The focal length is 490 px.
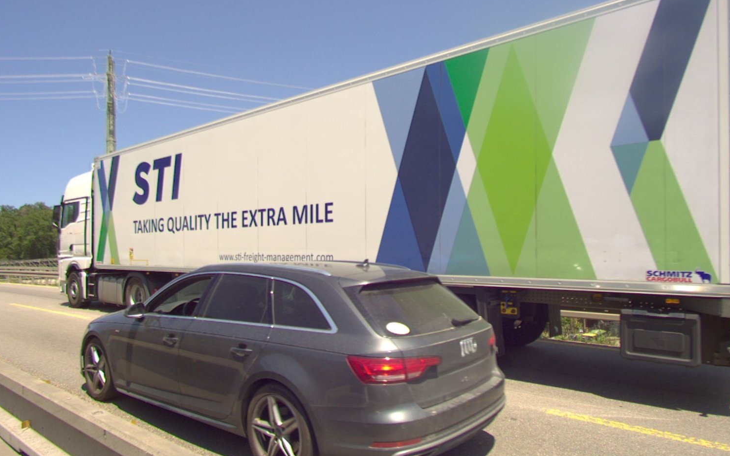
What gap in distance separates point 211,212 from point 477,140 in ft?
18.1

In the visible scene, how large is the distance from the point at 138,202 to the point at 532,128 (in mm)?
9097

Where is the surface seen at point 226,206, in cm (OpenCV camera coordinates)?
(-256, -38, 896)

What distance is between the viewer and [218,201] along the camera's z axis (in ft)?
29.9

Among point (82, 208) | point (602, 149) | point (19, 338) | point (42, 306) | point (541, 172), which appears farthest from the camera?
point (42, 306)

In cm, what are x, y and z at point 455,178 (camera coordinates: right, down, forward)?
(110, -59, 602)

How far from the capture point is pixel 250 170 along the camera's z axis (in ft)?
28.1

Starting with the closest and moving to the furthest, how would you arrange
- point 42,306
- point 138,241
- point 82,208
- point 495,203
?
point 495,203 < point 138,241 < point 82,208 < point 42,306

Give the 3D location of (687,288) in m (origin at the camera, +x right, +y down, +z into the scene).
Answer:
(2.93, 0.54, 4.51)

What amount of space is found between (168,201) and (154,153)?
4.03 feet

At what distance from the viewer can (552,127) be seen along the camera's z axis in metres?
5.31

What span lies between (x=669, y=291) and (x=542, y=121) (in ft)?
6.87

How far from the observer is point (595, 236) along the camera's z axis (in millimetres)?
5024

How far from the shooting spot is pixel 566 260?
517 centimetres

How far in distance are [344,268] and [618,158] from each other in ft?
10.5

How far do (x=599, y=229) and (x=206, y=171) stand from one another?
23.2 ft

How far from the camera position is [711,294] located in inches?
178

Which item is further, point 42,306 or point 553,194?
point 42,306

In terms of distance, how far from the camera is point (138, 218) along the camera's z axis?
437 inches

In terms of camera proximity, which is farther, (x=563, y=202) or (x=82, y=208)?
(x=82, y=208)

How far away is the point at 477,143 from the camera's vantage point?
586 centimetres

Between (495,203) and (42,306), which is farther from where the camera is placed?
(42,306)

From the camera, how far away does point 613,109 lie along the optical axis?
496 centimetres
